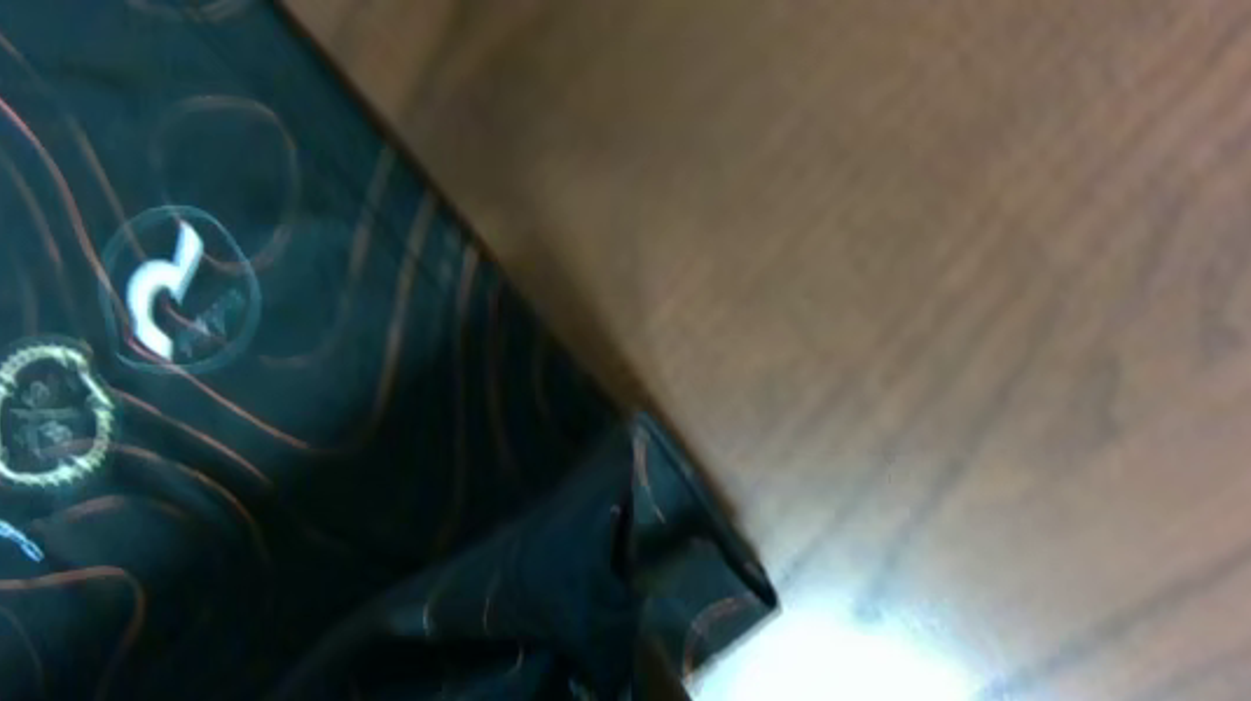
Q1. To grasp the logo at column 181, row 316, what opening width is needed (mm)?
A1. Something like 42 millimeters.

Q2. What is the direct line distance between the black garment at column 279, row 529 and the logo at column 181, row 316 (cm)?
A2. approx 6.3 centimeters

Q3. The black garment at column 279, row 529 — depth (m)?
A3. 0.208 meters.

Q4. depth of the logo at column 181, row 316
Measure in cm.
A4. It's 20.1 centimeters away.

